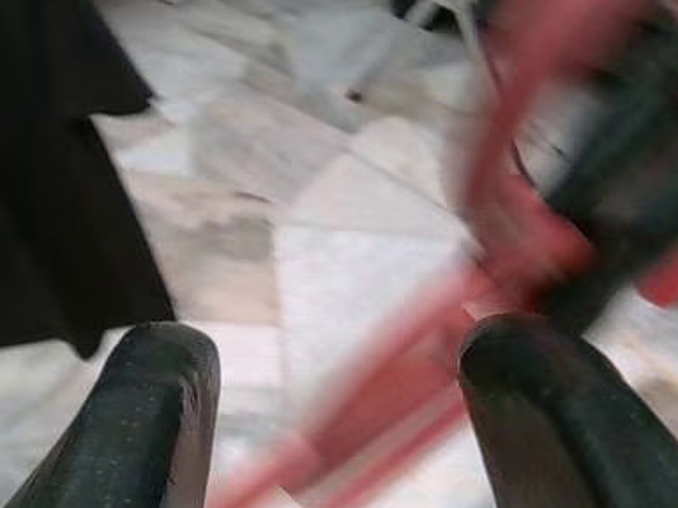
Estimate depth: point x=113, y=87. Give it in centimeters. Number only. -> 57.9
distance from camera to point x=267, y=219? Give it in centimeters. Number only. -> 122.5
Checking: how far is point x=647, y=355 from my camera right now? Give it in centimeters. Number only. -> 104.0
how far away is point x=664, y=394 from point x=267, y=219
Give it in centimeters. Number only. -> 67.1
Let me check the distance from point x=131, y=475 to point x=113, y=87. Give it in centimeters. Number only. -> 56.7
Estimate the camera's range to point x=94, y=443. Give it in centimeters. Number only. -> 6.3
Give me the range from the camera to point x=131, y=475. Give it in centimeters. Number only. -> 6.0
Verify: point x=664, y=394 has smaller depth from the camera than point x=276, y=268. Yes or no? -> Yes
